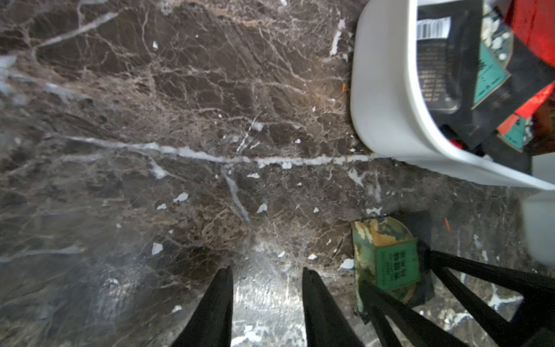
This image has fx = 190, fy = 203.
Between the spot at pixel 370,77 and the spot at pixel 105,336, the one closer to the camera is the spot at pixel 105,336.
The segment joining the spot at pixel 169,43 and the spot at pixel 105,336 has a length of 16.5cm.
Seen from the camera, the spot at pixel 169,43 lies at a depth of 12.8cm.
